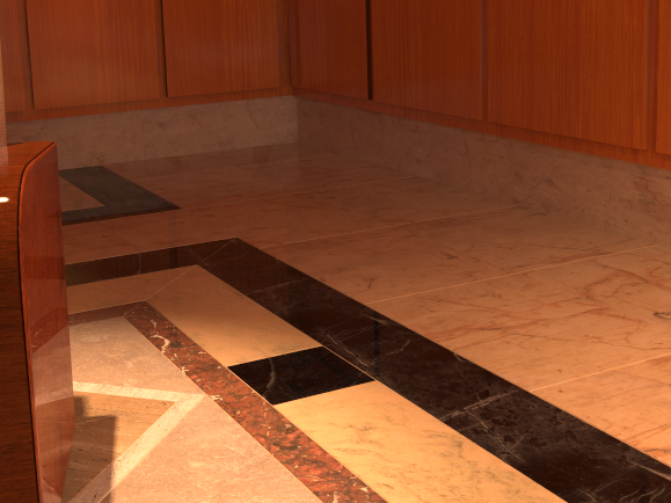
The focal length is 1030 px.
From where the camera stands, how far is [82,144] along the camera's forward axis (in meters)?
4.68

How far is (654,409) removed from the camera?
2.04 metres

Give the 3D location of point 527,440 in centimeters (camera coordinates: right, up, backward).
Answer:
(35, -34, -192)

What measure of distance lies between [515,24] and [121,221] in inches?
60.8

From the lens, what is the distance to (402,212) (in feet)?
12.0

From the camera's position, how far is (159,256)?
3185 mm

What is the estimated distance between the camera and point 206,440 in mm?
1950

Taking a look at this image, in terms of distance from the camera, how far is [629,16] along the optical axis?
3031 millimetres

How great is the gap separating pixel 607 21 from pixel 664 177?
50 centimetres

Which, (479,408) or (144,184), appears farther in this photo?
(144,184)

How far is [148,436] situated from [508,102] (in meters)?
2.08

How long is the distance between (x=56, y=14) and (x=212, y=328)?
2.45 metres

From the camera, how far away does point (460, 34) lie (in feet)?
12.4

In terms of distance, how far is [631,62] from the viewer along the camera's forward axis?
10.0 feet

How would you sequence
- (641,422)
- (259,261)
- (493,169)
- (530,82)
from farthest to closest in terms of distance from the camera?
(493,169) > (530,82) > (259,261) > (641,422)

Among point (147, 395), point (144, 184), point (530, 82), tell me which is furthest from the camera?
point (144, 184)

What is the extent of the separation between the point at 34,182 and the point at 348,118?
3311 mm

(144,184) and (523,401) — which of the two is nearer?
(523,401)

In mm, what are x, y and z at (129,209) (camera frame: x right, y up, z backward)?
(-775, 158, -3835)

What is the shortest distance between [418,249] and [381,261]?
17 cm

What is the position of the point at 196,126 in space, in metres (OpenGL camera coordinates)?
(-0.68, 0.60, -4.93)

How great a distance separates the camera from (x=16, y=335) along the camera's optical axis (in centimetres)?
135

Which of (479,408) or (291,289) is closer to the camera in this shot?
(479,408)
